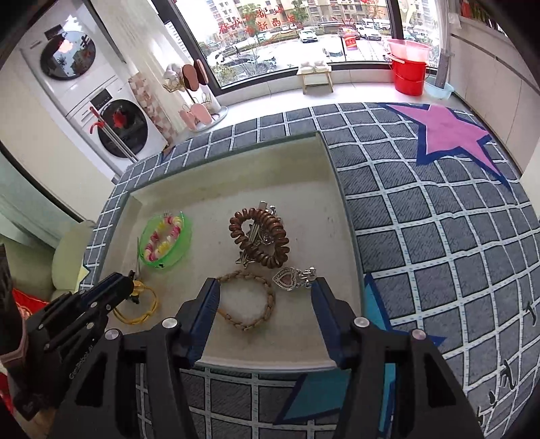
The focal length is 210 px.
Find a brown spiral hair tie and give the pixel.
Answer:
(260, 236)

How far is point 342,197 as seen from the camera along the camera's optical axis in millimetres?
152

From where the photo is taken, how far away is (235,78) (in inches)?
61.39

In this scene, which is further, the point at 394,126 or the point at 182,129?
the point at 182,129

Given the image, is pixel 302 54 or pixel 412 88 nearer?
pixel 412 88

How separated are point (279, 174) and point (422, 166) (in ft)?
0.547

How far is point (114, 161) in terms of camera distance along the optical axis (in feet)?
3.715

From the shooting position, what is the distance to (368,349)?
2.33 inches

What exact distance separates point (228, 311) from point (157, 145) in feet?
6.030

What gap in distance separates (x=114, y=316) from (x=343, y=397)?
0.268 metres

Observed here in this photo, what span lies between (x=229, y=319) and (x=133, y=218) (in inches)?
9.16

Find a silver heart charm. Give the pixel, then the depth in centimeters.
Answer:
(287, 278), 16.1 centimeters

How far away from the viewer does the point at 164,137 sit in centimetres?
161.1

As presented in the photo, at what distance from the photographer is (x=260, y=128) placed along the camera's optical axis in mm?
292

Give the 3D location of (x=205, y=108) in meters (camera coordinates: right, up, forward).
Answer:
(-0.486, 1.010, 1.453)

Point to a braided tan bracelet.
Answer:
[270, 297]

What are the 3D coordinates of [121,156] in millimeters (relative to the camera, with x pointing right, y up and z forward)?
(-1043, 541, 1182)

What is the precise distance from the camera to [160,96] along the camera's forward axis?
1.361 meters

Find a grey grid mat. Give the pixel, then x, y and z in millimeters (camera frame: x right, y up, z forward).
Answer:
(438, 236), at (154, -5, 135)

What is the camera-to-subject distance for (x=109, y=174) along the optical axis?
3.674ft
